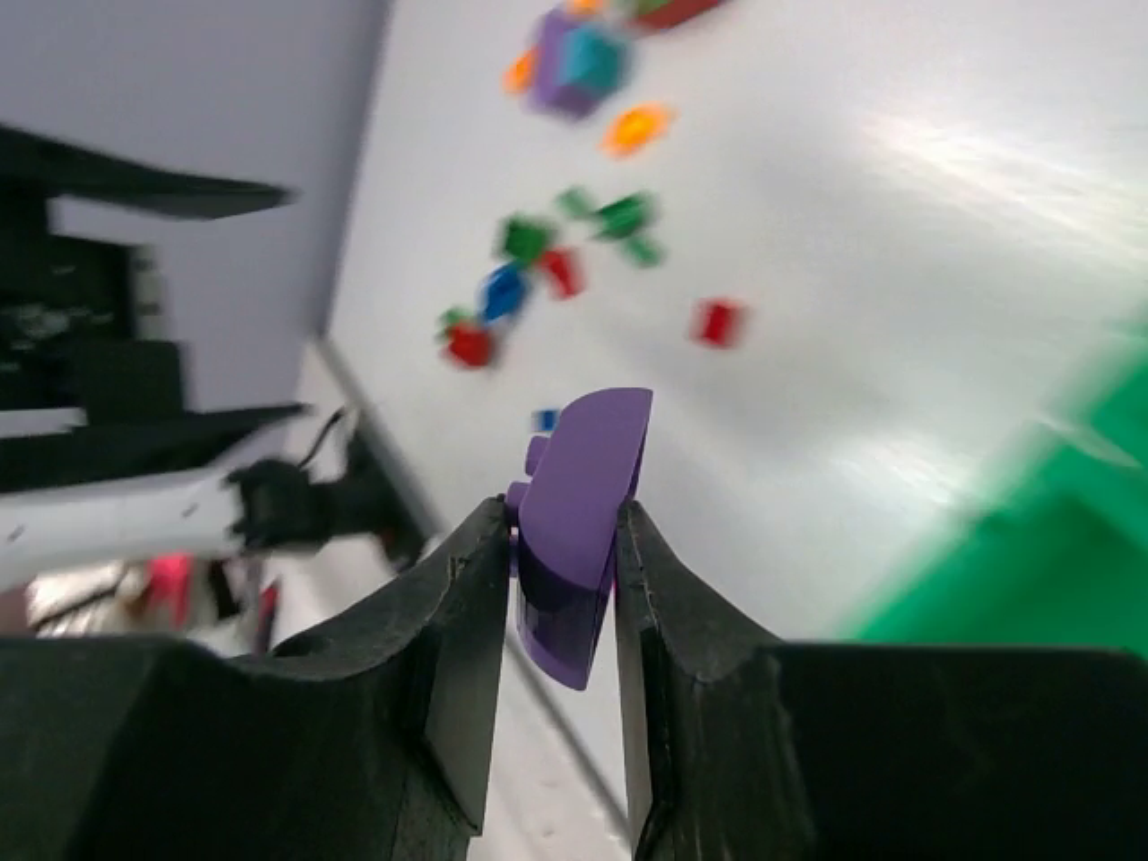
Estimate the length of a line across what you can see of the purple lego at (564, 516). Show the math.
Physical size ≈ 5.7 cm
Endpoints: (530, 653), (595, 394)
Apparent size = √((595 - 530)² + (653 - 394)²) = 267 px
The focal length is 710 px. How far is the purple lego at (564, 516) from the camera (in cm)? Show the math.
Distance = focal length × physical size / apparent size = 710 × 5.7 / 267 = 15.2 cm
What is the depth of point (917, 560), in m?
0.31
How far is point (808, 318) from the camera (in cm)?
34.7
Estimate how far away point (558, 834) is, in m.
0.51
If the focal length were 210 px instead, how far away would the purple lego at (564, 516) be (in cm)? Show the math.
Distance = focal length × physical size / apparent size = 210 × 5.7 / 267 = 4.5 cm
